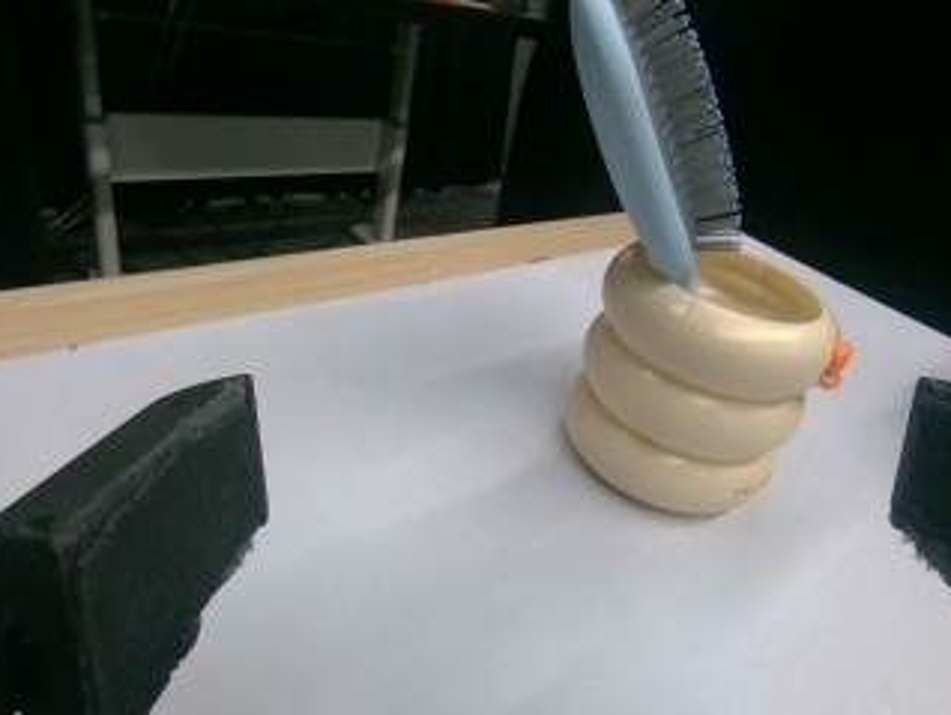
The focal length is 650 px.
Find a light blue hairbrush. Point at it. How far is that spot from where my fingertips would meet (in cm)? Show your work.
Where the fingertips would meet: at (579, 392), depth ≈ 11.2 cm
Light blue hairbrush: at (638, 49), depth ≈ 21.4 cm
Ahead = object depth − fingertip depth = 21.4 − 11.2 = 10.2 cm
Right of the fingertips ≈ 2.9 cm
Down from the fingertips ≈ -10.8 cm
Straight-line distance = √(ahead² + right² + down²) = √(10.2² + 2.9² + (-10.8)²) = 15.1 cm
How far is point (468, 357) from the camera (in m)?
0.359
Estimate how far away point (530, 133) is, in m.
1.670
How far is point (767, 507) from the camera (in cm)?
31.0
